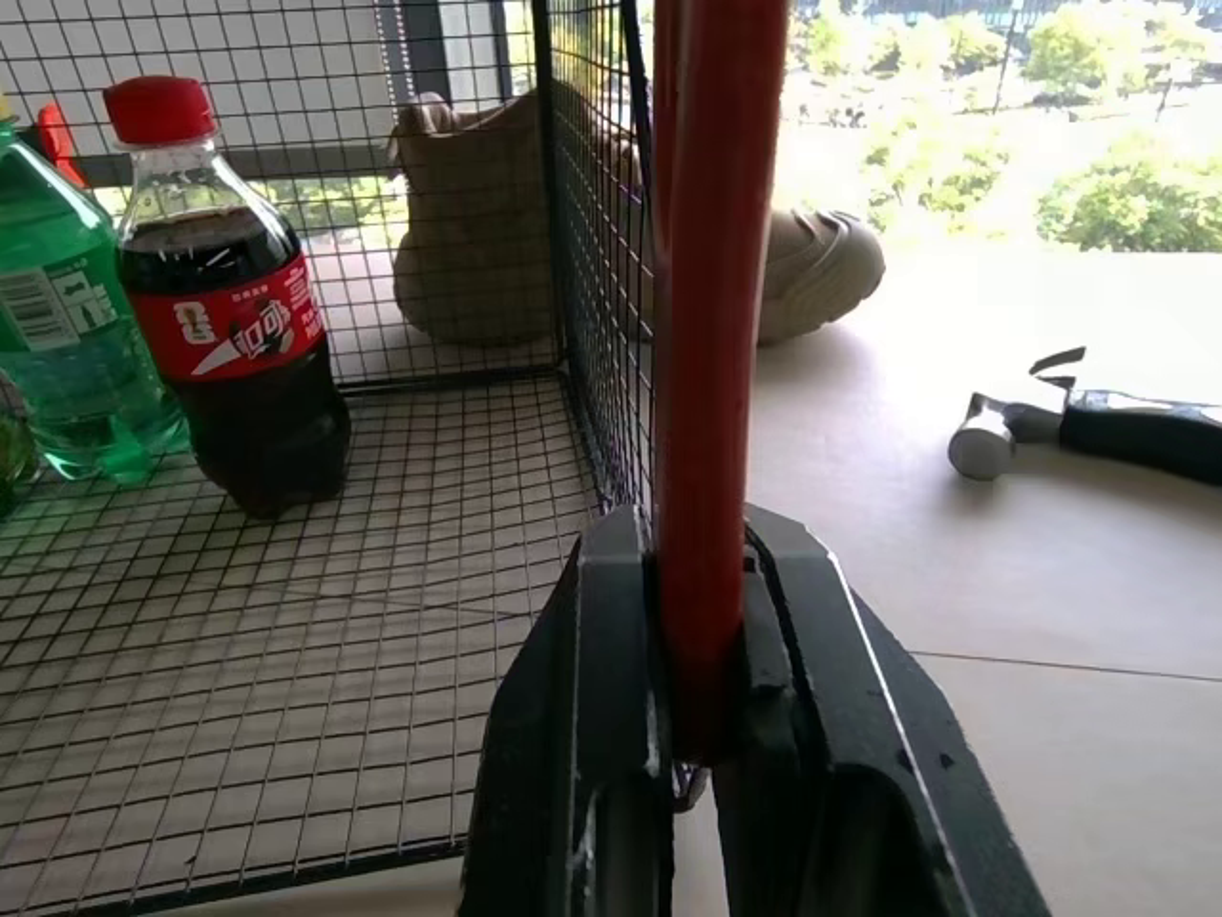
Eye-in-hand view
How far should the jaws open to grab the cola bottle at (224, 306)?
around 2.3 inches
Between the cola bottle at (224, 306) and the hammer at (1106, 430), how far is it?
around 13.9 inches
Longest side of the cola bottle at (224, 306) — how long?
around 6.2 inches
